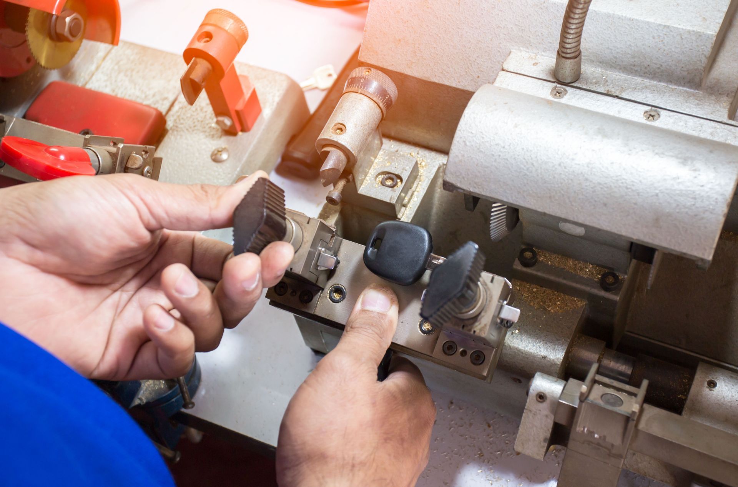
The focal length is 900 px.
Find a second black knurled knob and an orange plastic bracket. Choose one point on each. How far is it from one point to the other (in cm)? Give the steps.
Second black knurled knob: at (453, 285), depth ≈ 32.6 cm
Orange plastic bracket: at (221, 72), depth ≈ 45.8 cm
Gap in the image plane ≈ 14.7 cm
Depth gap = 45.8 − 32.6 = 13.2 cm
Total distance = √(gap in the image plane² + depth gap²) = √(14.7² + 13.2²) = 19.8 cm
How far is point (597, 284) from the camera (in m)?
0.394
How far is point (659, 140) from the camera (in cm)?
33.9
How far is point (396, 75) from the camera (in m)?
0.435
